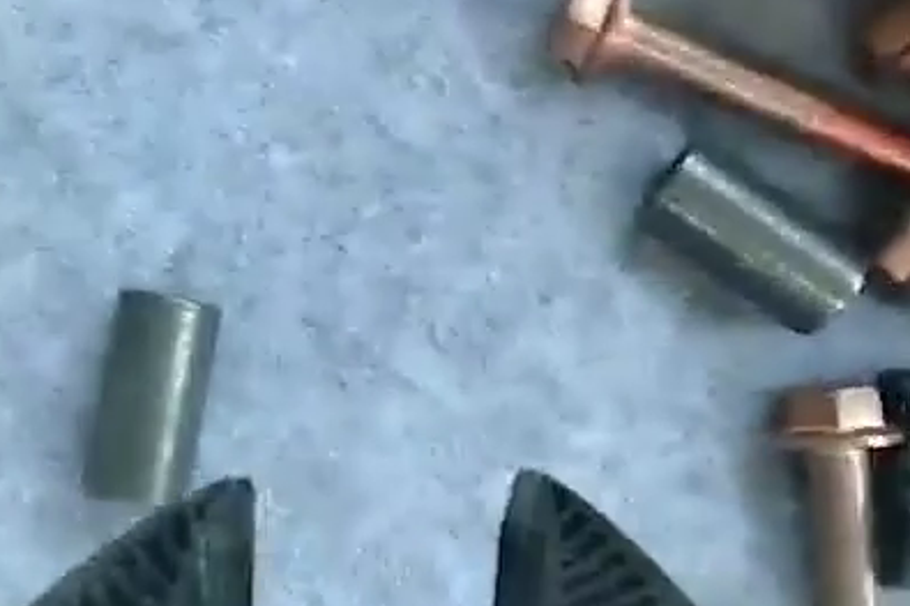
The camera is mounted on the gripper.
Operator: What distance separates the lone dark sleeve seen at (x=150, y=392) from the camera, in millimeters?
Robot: 177 millimetres.
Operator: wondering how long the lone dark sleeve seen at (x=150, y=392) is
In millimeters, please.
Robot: My estimate is 36 millimetres.
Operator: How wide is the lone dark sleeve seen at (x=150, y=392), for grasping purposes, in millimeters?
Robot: Close to 18 millimetres.
